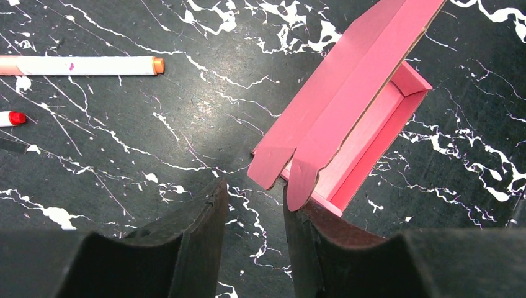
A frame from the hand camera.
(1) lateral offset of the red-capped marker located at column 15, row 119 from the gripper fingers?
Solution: That's 16.1 cm to the left.
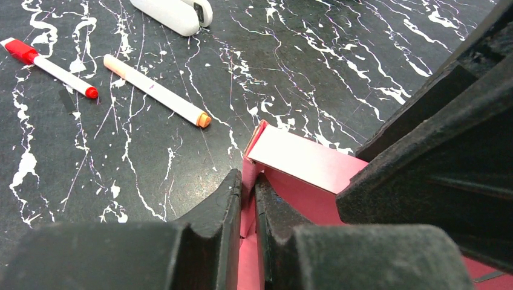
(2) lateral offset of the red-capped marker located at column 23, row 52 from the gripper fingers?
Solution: That's 20.2 cm to the left.
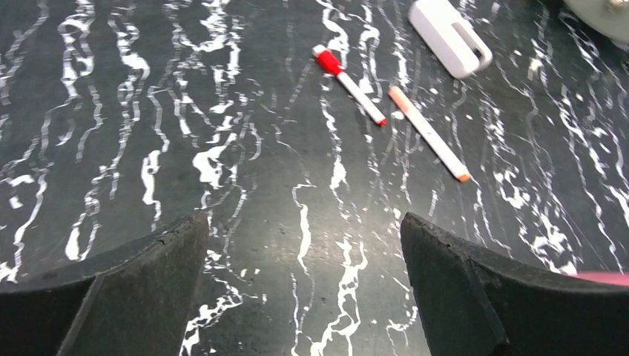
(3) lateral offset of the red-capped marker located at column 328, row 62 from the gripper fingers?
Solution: That's 2.4 cm to the right.
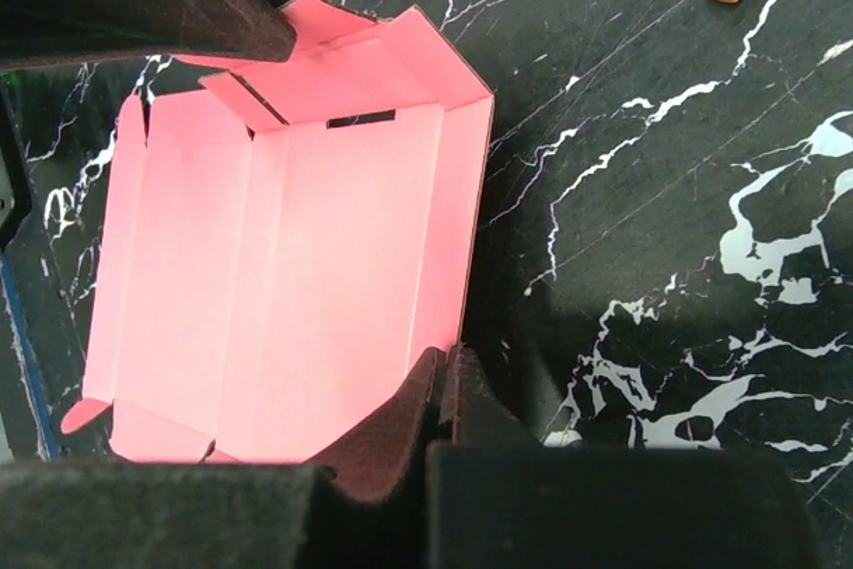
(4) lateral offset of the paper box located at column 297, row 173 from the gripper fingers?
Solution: That's 5.3 cm to the left.
